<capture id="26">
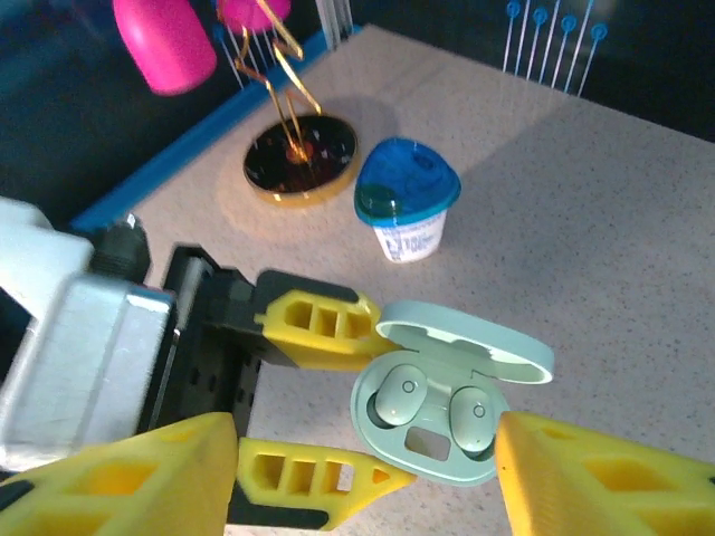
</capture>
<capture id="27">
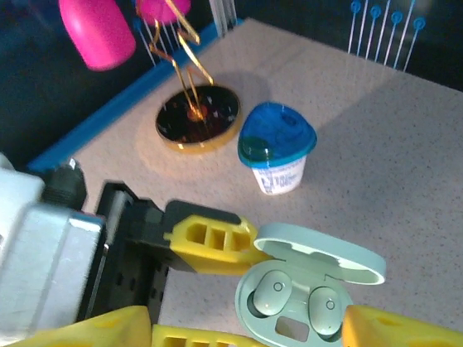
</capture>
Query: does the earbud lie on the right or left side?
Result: right
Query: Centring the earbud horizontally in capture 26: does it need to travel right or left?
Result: left
